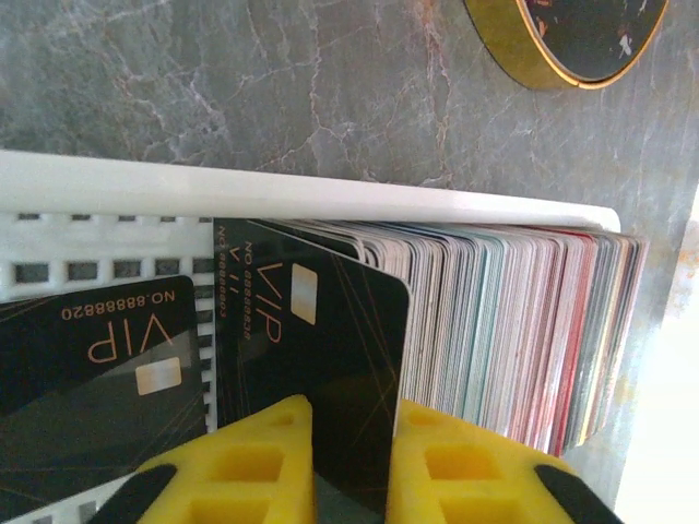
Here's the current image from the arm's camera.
distance from camera to the spot at pixel x=238, y=195 = 7.8 cm.
nearer item, the spot at pixel x=495, y=356 vs the spot at pixel x=411, y=27 = The spot at pixel x=495, y=356.
the spot at pixel x=543, y=88 observed depth = 18.7 cm.
the spot at pixel x=267, y=97 camera distance = 11.9 cm.
the spot at pixel x=122, y=288 depth from viewpoint = 10.2 cm.
